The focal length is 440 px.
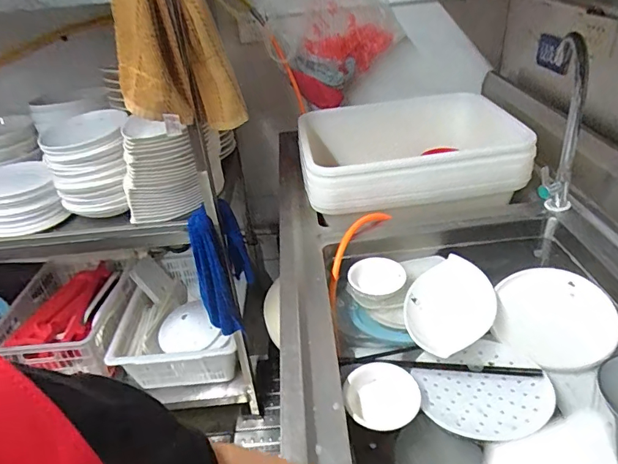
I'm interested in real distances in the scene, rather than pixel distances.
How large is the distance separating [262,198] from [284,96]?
0.386 m

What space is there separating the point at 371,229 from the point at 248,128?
698 millimetres

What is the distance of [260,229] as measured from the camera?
165.0cm

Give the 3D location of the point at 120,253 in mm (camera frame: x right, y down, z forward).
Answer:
(-729, 82, 1684)

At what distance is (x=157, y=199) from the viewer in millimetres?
1066

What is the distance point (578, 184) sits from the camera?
952mm

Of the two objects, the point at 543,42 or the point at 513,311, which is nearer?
the point at 513,311

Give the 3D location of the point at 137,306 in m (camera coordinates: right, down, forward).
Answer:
(-0.609, 0.264, 1.548)

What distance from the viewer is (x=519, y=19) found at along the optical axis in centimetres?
126.8

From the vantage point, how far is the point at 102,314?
147.6cm

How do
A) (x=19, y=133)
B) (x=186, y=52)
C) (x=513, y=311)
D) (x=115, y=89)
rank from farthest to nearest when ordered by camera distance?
1. (x=19, y=133)
2. (x=115, y=89)
3. (x=186, y=52)
4. (x=513, y=311)

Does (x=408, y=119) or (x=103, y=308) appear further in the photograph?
(x=103, y=308)

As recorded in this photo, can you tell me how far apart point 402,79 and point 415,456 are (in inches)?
47.58

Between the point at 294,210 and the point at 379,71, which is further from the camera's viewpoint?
the point at 379,71

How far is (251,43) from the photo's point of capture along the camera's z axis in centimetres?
134.3

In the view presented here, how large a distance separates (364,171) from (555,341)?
1.569 feet

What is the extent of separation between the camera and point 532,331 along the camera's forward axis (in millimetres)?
758

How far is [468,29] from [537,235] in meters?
0.789

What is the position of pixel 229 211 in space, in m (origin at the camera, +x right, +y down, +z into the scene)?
(-0.209, -0.054, 1.152)

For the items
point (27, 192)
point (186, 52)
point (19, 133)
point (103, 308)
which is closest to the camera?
point (186, 52)

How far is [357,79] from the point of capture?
4.461 feet

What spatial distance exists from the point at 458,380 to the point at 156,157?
76.7 centimetres

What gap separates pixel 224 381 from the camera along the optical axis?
1.418 m
